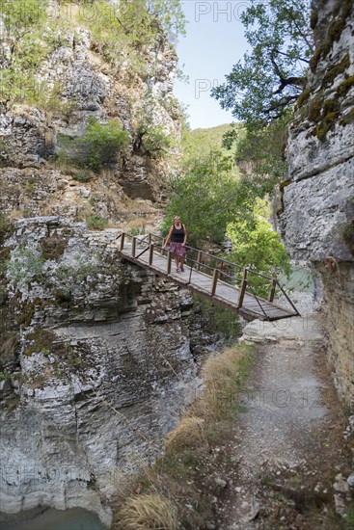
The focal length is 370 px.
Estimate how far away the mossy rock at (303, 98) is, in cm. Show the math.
Edge pixels: (308, 89), (298, 107)
Actual span ≈ 39.6 cm
Span in pixels = sqrt((308 - 298)^2 + (107 - 89)^2) = 21 px
Distance = focal length * actual span / span in pixels = 370 * 39.6 / 21 = 697.7 cm
